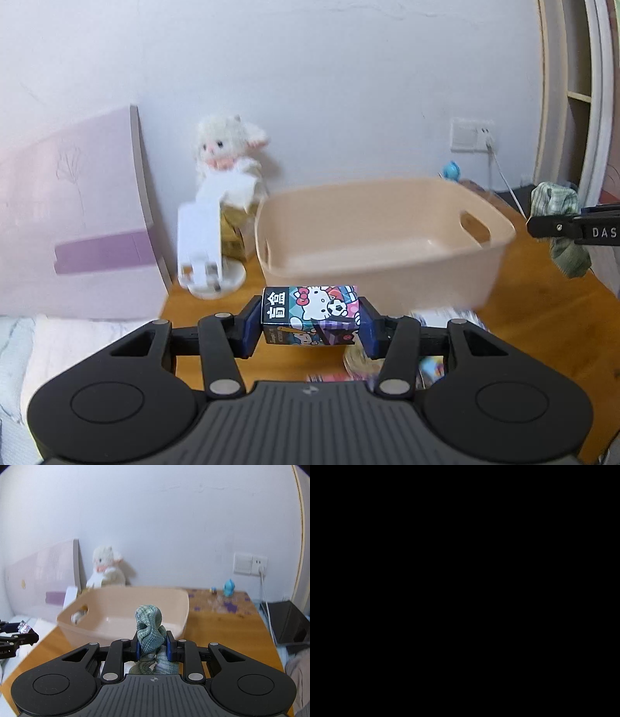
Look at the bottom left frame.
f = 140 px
Does the camera see the spot at pixel (173, 515) at a greater distance than the spot at pixel (70, 619)?
Answer: yep
Of the bunched green checked cloth @ (149, 628) and the blue figurine @ (229, 589), which one is farther from the camera?
Answer: the blue figurine
Depth of the spot at pixel (95, 502) from the viewer?
Answer: 55.8 centimetres
